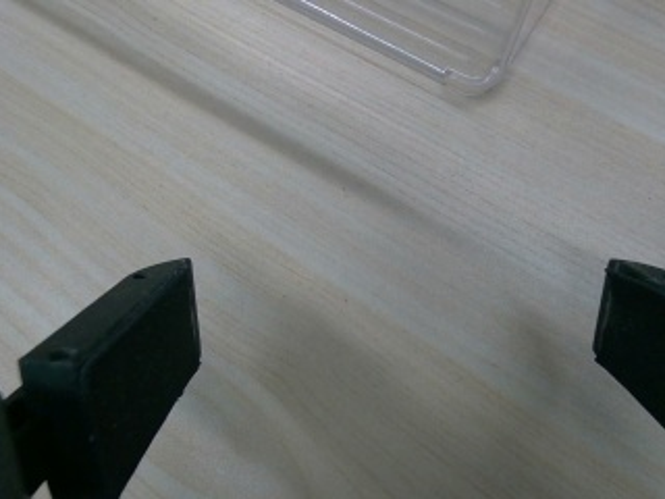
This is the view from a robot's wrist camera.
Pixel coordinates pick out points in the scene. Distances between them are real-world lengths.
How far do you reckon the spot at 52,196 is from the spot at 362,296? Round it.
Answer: Approx. 4 in
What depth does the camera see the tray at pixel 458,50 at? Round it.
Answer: Approx. 5 in
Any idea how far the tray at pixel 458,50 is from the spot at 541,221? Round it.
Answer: Approx. 2 in
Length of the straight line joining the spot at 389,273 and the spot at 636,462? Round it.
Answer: Approx. 3 in
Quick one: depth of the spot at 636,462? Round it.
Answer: Approx. 4 in
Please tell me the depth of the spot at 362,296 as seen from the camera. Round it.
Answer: Approx. 5 in
